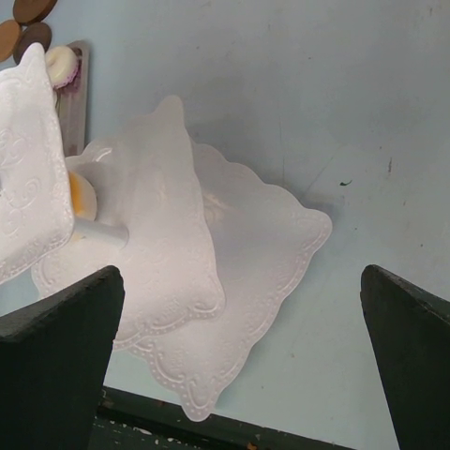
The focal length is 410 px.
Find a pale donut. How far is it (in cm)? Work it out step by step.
Position in the image: (60, 56)
Endpoints: (56, 47), (68, 84)
Apparent size = sqrt((68 - 56)^2 + (84 - 47)^2) = 39 px
True size ≈ 6.3 cm
Depth = focal length * true size / apparent size = 410 * 6.3 / 39 = 66.2 cm
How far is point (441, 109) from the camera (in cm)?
40.3
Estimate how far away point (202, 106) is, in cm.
52.6
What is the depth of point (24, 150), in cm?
24.3
